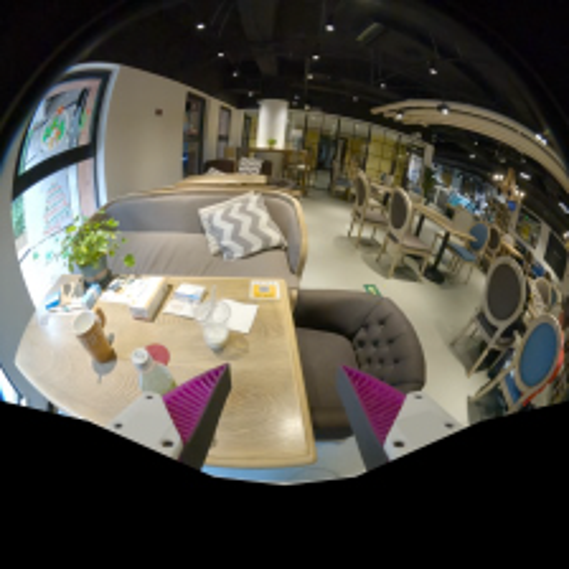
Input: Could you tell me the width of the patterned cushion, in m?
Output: 0.461 m
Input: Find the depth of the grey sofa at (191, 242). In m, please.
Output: 1.428 m
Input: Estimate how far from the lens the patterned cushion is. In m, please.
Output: 1.330 m
